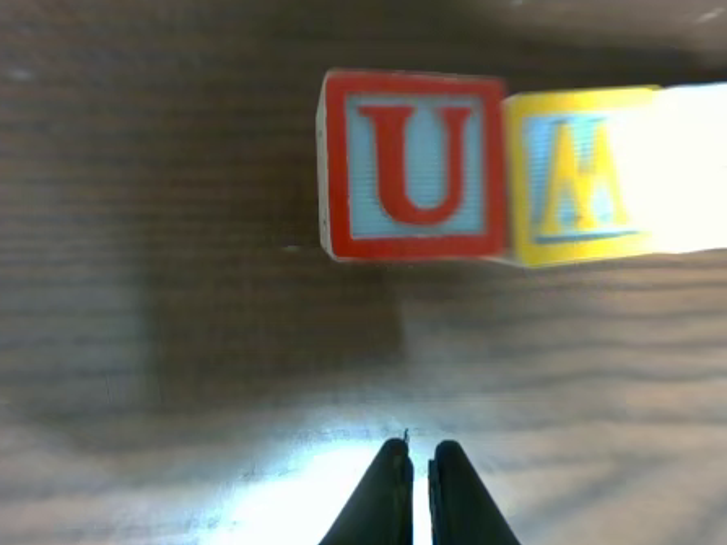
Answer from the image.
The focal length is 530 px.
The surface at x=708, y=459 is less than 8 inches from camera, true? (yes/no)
Yes.
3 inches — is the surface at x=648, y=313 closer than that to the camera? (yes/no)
No.
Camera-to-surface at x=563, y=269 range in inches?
Roughly 5.0 inches.
